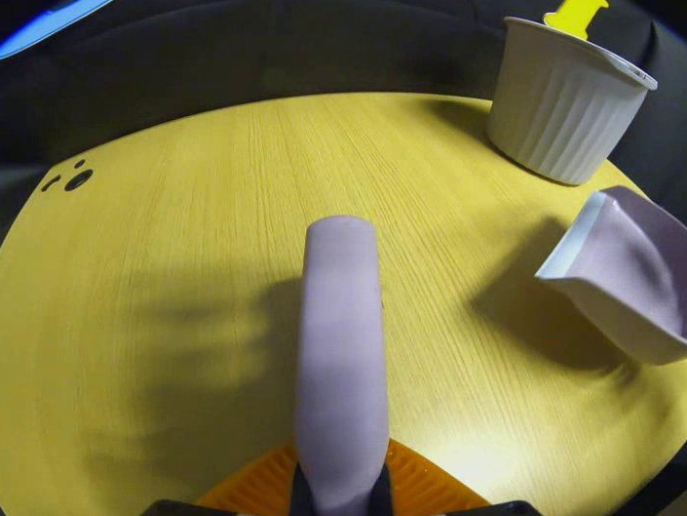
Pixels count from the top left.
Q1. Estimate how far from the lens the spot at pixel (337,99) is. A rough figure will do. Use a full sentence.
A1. From the viewpoint of this photo, the spot at pixel (337,99) is 444 millimeters away.

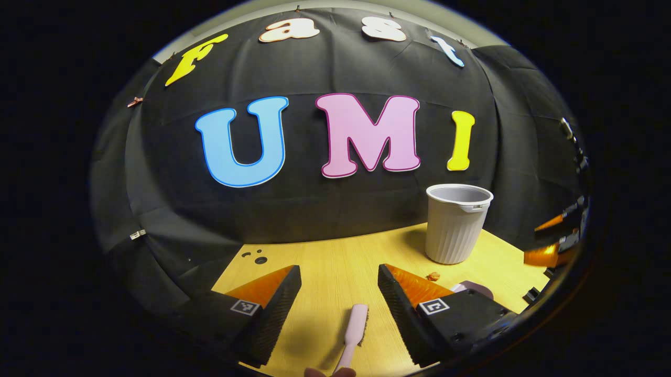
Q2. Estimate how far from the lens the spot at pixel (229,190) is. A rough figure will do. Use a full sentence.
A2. From the viewpoint of this photo, the spot at pixel (229,190) is 517 millimeters away.

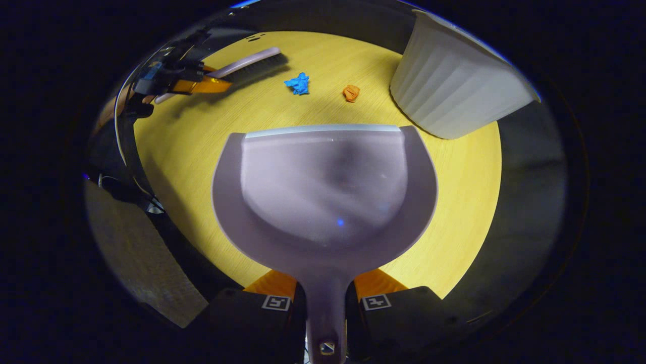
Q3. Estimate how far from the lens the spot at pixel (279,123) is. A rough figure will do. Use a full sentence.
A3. From the viewpoint of this photo, the spot at pixel (279,123) is 233 millimeters away.

